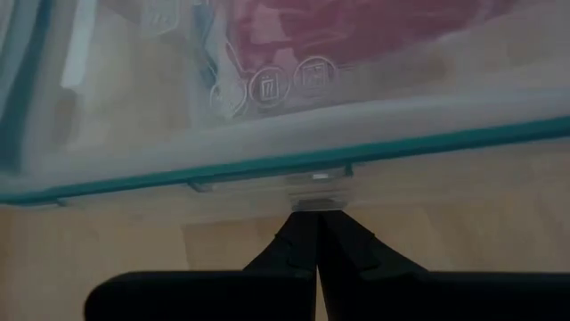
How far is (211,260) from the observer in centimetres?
16.1

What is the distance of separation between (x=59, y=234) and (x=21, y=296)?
4.1cm

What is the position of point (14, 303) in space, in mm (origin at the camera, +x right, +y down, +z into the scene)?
(-171, 89, 180)

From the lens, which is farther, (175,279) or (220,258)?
(220,258)

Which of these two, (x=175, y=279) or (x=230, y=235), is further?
(x=230, y=235)

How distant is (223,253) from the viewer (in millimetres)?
160

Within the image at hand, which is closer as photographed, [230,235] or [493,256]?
[493,256]

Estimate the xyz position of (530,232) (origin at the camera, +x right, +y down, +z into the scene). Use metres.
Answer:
(0.111, 0.032, 0.131)

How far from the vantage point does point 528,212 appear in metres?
0.132

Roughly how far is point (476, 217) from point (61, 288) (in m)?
0.237

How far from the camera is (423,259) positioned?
0.450ft

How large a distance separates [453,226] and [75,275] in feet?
0.715

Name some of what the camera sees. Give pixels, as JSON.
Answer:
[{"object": "pink-red roll", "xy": [356, 28]}]

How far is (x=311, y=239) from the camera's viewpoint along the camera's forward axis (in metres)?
0.072

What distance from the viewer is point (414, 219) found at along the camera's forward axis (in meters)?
0.142

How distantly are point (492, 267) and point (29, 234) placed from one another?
27.7cm

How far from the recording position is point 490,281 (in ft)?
0.113

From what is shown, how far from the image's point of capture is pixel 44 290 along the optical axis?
0.178m
